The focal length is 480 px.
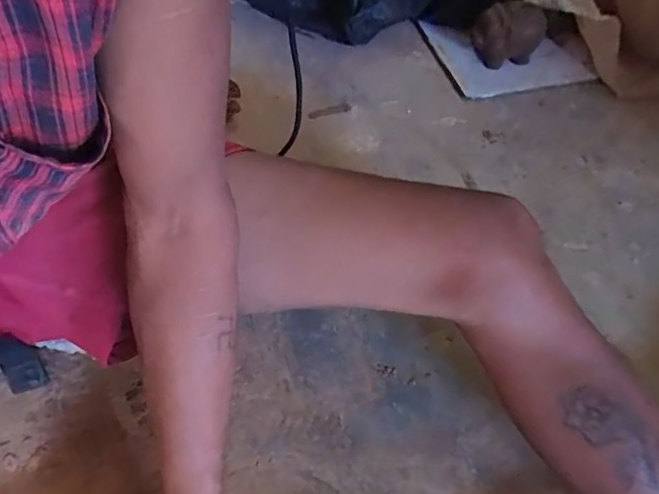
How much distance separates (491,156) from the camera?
0.67m

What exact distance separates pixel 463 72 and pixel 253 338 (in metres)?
0.50

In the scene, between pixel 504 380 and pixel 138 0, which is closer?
pixel 138 0

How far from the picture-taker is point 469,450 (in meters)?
0.45

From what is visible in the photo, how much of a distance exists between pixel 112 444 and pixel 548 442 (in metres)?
0.37

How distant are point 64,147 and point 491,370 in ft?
1.15

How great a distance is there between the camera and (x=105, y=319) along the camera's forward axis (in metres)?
0.40

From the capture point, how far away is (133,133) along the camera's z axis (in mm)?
266

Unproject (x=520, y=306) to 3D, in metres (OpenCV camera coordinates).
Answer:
(0.148, 0.046, 0.380)

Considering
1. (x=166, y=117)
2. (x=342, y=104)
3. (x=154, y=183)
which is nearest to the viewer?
(x=166, y=117)

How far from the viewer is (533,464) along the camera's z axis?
44.7 cm

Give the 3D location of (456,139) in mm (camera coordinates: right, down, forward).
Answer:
(167, -141, 652)

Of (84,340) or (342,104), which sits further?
(342,104)

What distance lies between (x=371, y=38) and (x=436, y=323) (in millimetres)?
485

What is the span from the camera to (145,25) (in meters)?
0.22

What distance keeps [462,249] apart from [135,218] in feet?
0.83

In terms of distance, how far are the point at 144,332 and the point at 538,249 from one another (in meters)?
0.31

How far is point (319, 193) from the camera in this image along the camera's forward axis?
43.4 centimetres

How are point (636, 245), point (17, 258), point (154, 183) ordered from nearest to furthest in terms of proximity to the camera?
point (154, 183)
point (17, 258)
point (636, 245)

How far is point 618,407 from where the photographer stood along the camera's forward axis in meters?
0.37

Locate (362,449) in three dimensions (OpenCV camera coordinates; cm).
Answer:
(3.1, 19.0, 44.8)

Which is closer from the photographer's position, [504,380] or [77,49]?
[77,49]

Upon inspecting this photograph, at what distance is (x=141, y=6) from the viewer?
0.21 metres
